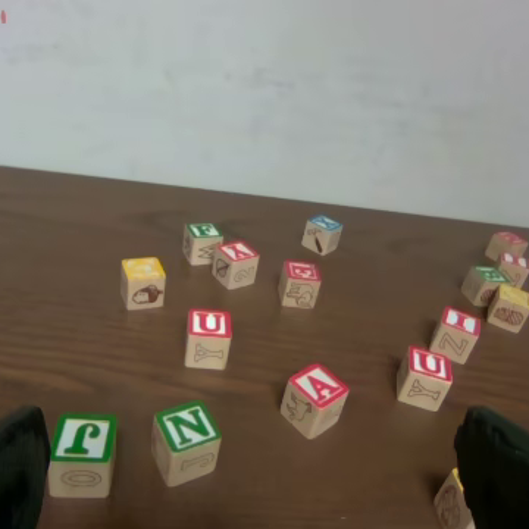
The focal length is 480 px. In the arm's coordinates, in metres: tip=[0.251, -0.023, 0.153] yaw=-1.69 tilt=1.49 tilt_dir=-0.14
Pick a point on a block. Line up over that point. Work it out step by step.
Block: pixel (80, 472)
Going straight down, the gripper lands: below the picture
Offset right in the picture: about -0.059 m
Offset up in the picture: about 0.087 m
Picture right, in the arm's axes = (cos(yaw), sin(yaw)) = (cos(-1.69), sin(-1.69)) = (-0.119, -0.993)
Picture up, in the arm's axes = (-sin(yaw), cos(yaw)) = (0.993, -0.119)
Move = offset right * picture right + offset up * picture up = -0.059 * (-0.119, -0.993) + 0.087 * (0.993, -0.119) = (0.093, 0.048) m
Goal = tip + move = (0.251, -0.023) + (0.093, 0.048) = (0.344, 0.025) m
Length of the move = sqrt(0.093^2 + 0.048^2) = 0.105 m
Lined up before the move (within 0.02 m)? 0.105 >= 0.02, so no
